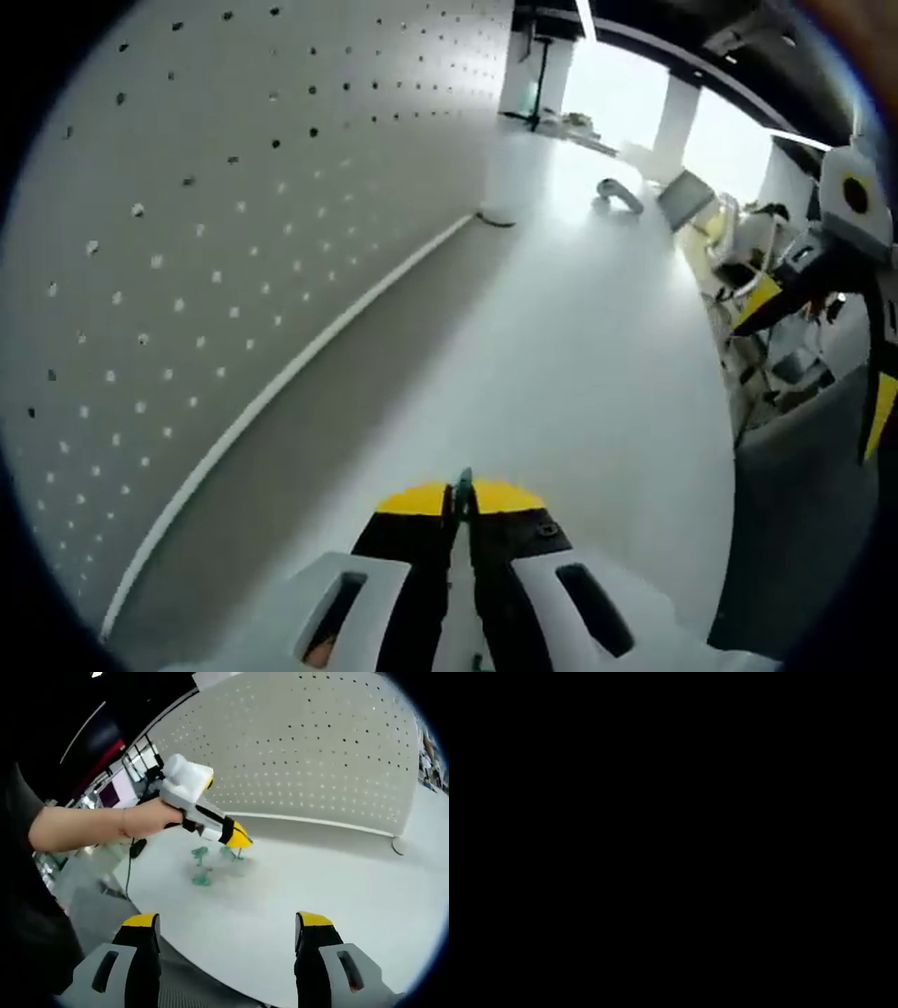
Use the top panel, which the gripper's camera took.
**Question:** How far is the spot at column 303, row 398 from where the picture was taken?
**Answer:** ~184 mm

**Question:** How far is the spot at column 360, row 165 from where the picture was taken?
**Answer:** ~169 mm

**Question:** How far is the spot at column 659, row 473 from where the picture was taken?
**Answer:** ~167 mm

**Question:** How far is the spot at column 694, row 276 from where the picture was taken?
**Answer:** ~397 mm

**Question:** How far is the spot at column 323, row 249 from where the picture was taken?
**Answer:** ~178 mm

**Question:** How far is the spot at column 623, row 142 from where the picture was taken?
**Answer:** ~3522 mm

